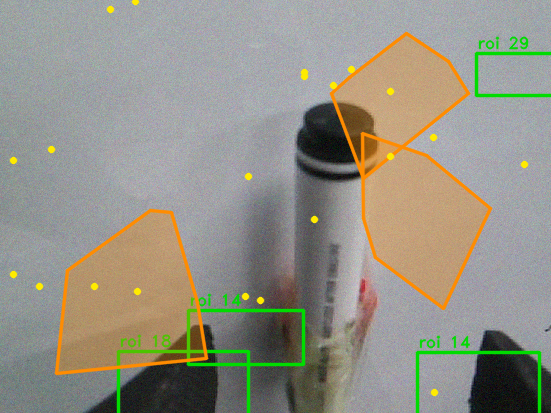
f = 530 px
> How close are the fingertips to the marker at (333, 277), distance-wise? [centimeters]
Distance is 2.0 cm.
